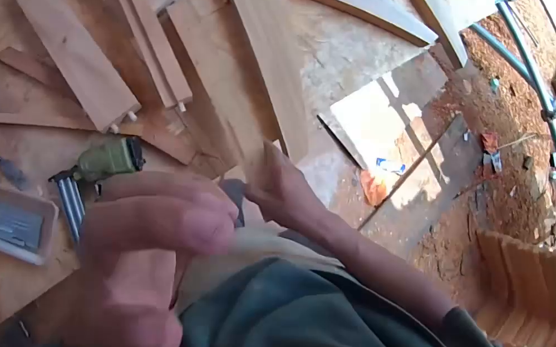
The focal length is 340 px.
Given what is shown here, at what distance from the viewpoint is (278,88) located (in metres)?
0.570

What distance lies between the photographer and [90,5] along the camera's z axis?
517 millimetres

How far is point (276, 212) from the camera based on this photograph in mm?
466

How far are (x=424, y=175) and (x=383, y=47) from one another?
1122 millimetres

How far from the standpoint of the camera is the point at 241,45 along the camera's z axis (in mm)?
583

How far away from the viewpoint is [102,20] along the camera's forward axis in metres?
0.528

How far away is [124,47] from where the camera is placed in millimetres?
538

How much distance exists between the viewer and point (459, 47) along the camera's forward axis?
0.666m

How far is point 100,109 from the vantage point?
481 millimetres

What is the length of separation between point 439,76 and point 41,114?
1.799 m

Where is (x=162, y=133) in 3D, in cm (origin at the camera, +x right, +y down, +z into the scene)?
(-18.9, -7.0, 54.5)

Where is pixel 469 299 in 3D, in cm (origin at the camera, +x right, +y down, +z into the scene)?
(114.1, 65.6, 165.1)

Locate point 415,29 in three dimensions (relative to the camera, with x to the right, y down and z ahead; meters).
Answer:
(0.305, -0.308, 0.646)

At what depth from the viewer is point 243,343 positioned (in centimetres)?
23.5
